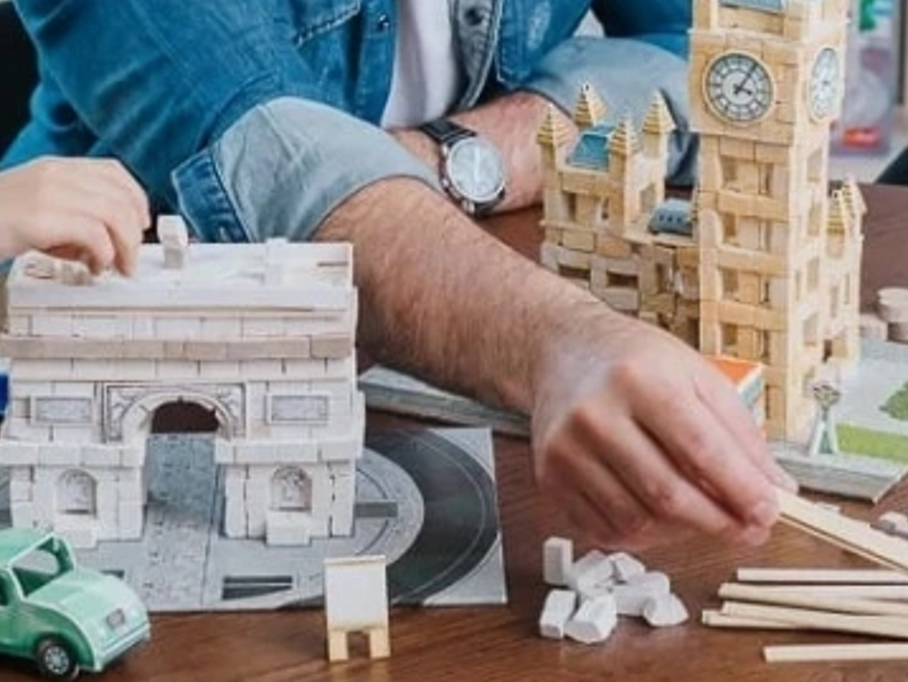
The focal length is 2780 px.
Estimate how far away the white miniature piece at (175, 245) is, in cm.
136.3
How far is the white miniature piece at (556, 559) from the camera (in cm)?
128.4
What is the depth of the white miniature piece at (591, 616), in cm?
124.0
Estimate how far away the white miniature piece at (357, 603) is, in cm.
123.5
